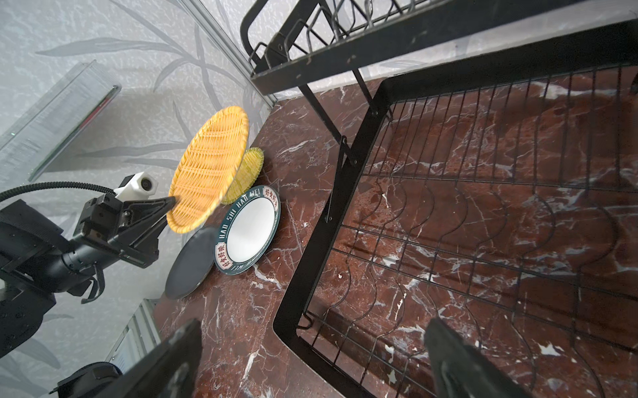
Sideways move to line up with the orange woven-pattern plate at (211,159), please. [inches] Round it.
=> 6 inches left to line up with the orange woven-pattern plate at (211,159).
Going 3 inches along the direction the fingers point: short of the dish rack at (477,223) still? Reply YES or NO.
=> YES
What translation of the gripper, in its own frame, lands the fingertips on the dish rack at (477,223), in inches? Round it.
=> In the end effector's own frame, reaching the dish rack at (477,223) takes a move of 8 inches right, 2 inches down and 7 inches forward.
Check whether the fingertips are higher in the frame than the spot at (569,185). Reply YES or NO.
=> NO.
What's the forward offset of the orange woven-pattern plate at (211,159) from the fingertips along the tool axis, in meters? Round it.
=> Estimated 0.26 meters.
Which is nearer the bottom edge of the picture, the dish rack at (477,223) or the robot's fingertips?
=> The robot's fingertips are nearer the bottom of the picture than the dish rack at (477,223).
